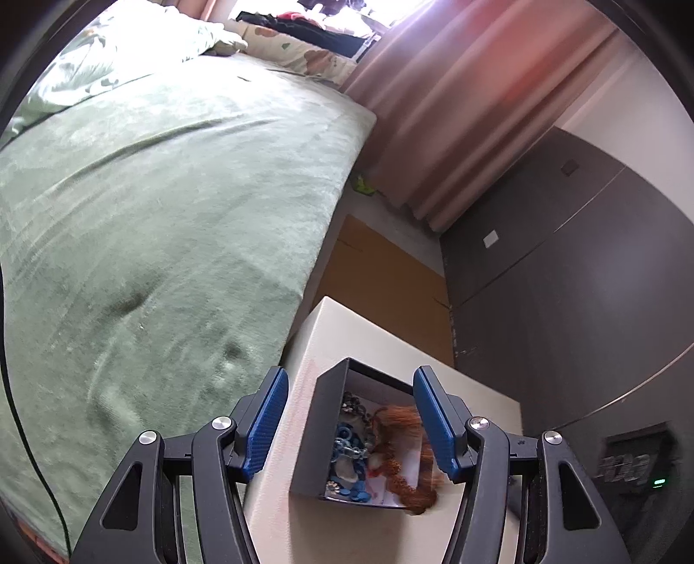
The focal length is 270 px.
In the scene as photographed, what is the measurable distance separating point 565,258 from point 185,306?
1138 millimetres

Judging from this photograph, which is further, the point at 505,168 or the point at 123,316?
the point at 505,168

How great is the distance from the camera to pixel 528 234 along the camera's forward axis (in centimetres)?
99.9

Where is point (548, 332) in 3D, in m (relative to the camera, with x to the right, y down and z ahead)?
(0.685, 0.107, 0.731)

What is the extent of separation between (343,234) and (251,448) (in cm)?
116.1

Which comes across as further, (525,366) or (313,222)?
(525,366)

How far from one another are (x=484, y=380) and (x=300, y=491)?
941mm

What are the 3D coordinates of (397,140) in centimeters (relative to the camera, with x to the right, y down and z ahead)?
(26.1, -88.2, 125.2)

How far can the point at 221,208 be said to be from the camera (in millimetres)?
297

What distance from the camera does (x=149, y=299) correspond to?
0.193m

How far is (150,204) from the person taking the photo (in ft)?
0.773

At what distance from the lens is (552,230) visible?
86.8cm

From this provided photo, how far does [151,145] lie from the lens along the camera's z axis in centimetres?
28.0

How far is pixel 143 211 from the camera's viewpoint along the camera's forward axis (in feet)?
0.744

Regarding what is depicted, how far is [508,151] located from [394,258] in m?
0.941

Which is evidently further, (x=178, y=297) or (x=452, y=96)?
(x=452, y=96)

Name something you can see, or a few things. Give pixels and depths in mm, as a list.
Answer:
- black box [319,434]: 186 mm
- brown carton [381,269]: 1183 mm
- pink curtain [455,109]: 1035 mm
- cream table [368,343]: 312 mm
- dark cabinet [564,281]: 743 mm
- bed [151,216]: 230 mm

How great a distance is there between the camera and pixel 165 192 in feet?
0.843
